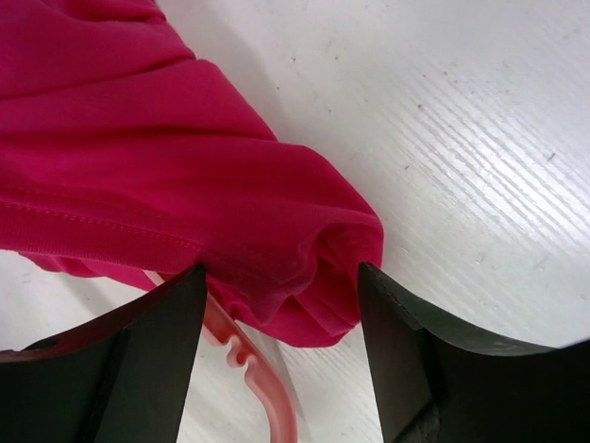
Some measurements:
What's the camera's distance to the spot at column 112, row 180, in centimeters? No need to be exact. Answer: 15
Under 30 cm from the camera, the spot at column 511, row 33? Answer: yes
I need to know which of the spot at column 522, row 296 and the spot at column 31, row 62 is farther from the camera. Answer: spot at column 522, row 296
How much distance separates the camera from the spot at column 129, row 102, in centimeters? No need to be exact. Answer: 15
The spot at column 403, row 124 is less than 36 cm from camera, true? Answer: yes
